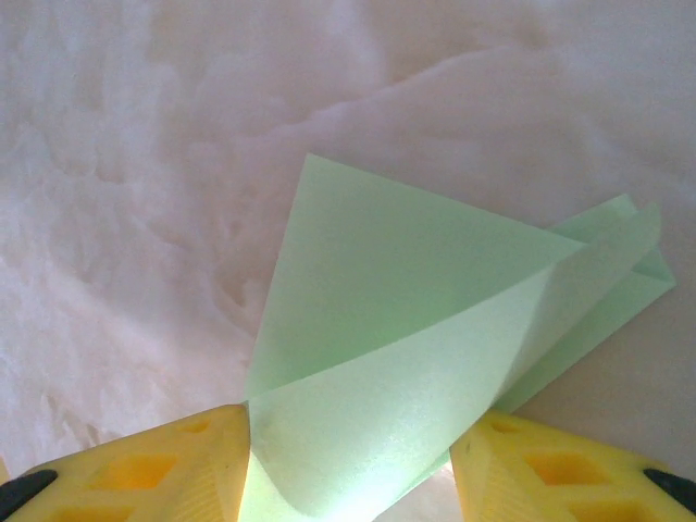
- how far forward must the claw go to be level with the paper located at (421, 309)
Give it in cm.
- 1.0 centimetres
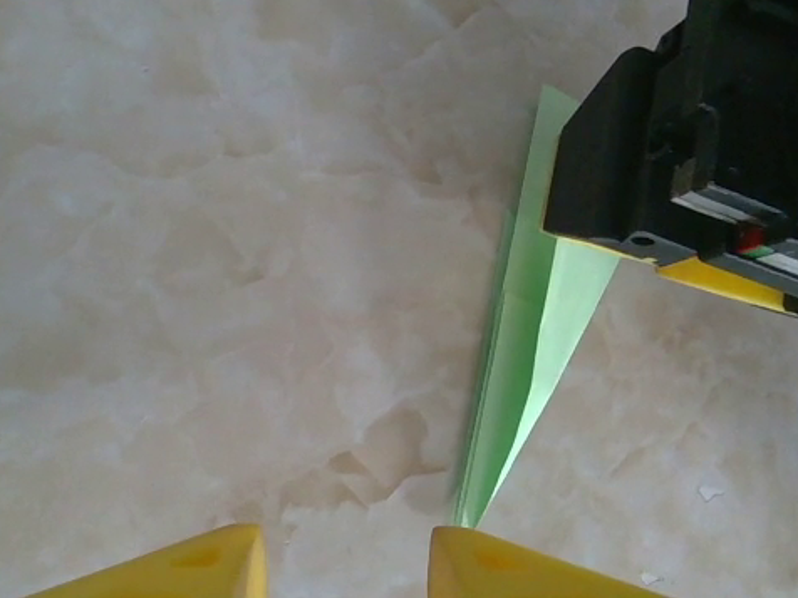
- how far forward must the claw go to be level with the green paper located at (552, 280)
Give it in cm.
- 18.6 centimetres
